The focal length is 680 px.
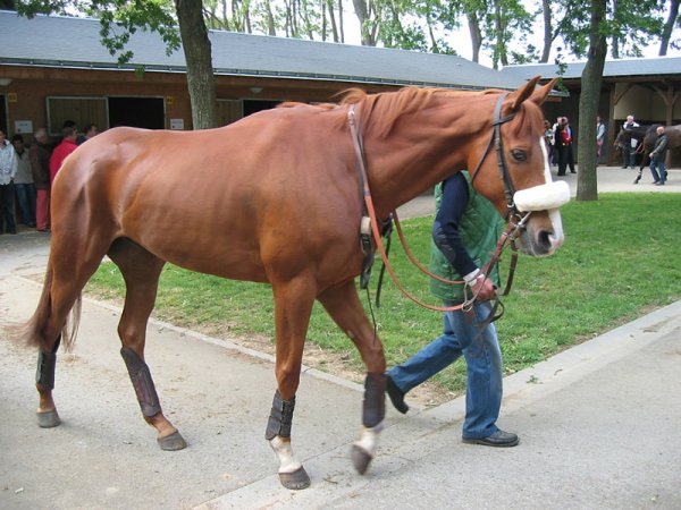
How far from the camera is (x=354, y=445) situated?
11.4 ft

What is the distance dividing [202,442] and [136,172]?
1582mm

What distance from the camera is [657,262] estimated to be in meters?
8.69

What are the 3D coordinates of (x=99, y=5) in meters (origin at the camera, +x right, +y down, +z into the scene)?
(-3.31, -3.44, 9.32)

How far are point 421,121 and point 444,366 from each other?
1.65 meters

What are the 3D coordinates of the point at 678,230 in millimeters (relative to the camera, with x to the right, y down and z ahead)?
(5492, -397, 11039)

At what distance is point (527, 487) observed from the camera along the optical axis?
3.35 m

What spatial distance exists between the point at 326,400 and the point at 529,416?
131 cm

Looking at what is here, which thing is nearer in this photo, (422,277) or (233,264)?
(233,264)

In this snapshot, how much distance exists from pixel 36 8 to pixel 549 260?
754 centimetres

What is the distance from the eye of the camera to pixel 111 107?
1541cm

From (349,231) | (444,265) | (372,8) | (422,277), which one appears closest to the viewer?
(349,231)

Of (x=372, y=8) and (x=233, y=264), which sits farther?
(x=372, y=8)

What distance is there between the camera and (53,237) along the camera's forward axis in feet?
13.1

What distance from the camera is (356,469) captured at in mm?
3465

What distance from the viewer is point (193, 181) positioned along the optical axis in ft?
11.4

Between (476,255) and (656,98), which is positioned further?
(656,98)

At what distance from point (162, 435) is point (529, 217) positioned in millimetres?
2362

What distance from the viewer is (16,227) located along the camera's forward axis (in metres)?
12.5

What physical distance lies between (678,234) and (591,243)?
6.02ft

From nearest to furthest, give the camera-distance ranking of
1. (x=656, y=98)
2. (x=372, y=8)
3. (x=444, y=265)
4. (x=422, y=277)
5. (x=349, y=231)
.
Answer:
(x=349, y=231), (x=444, y=265), (x=422, y=277), (x=656, y=98), (x=372, y=8)

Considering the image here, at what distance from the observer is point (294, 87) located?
14.9 meters

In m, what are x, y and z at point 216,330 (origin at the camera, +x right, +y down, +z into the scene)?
(-1.13, 0.69, 6.18)
